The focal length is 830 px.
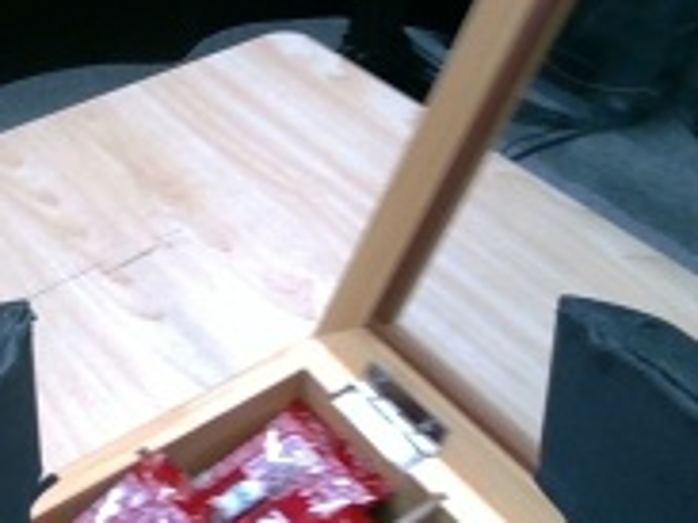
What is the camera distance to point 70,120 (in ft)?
1.758

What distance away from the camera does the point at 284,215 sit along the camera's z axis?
0.479 m

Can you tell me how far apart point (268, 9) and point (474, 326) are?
135.7 cm

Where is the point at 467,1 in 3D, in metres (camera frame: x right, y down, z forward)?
(0.219, -0.497, 1.663)

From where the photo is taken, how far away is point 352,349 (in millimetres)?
304

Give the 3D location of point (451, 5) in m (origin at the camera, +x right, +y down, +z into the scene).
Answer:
(0.191, -0.493, 1.670)

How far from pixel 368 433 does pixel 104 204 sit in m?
0.258

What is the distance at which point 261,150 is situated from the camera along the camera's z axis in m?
0.525

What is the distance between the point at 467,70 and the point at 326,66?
34.0 centimetres

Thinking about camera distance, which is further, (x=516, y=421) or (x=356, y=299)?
(x=356, y=299)

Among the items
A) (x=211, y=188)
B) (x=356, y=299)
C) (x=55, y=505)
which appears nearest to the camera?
(x=55, y=505)

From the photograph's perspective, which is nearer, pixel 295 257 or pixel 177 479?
pixel 177 479

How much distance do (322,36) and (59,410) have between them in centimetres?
140.7

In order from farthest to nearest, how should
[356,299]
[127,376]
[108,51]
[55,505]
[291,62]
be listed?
[108,51] > [291,62] > [127,376] > [356,299] > [55,505]

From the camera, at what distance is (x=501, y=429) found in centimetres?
27.3

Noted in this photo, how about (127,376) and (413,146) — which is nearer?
(413,146)

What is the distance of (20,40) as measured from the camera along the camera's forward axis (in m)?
1.239

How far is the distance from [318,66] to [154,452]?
393mm

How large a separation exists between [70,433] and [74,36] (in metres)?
1.086

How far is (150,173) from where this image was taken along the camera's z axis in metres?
0.500

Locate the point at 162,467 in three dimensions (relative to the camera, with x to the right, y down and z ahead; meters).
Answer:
(-0.062, 0.068, 0.265)

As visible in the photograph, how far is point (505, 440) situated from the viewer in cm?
26.9

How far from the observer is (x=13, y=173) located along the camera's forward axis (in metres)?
0.491
